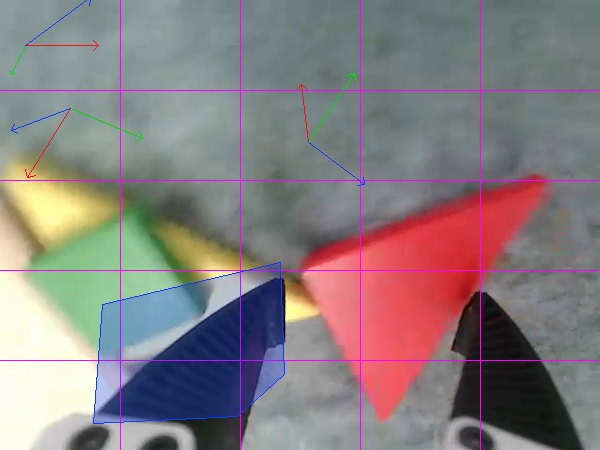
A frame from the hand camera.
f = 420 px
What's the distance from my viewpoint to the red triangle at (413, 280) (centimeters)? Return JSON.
{"estimate_cm": 12.5}

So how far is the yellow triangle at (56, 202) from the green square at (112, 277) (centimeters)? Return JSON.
{"estimate_cm": 2.5}

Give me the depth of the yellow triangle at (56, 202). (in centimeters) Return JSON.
{"estimate_cm": 11.5}

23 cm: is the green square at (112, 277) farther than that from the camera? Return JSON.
{"estimate": false}

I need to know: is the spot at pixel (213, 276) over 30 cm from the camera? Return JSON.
{"estimate": false}

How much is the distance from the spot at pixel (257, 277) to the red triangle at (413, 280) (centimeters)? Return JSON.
{"estimate_cm": 4.7}

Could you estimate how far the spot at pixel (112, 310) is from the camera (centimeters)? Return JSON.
{"estimate_cm": 12.4}

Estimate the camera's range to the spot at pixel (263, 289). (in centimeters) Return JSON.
{"estimate_cm": 11.5}

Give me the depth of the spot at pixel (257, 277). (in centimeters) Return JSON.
{"estimate_cm": 12.9}

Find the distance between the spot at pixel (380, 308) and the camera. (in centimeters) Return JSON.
{"estimate_cm": 13.0}

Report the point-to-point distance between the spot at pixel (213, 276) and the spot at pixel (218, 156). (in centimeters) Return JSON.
{"estimate_cm": 3.6}

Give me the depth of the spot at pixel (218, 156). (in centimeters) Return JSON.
{"estimate_cm": 11.7}

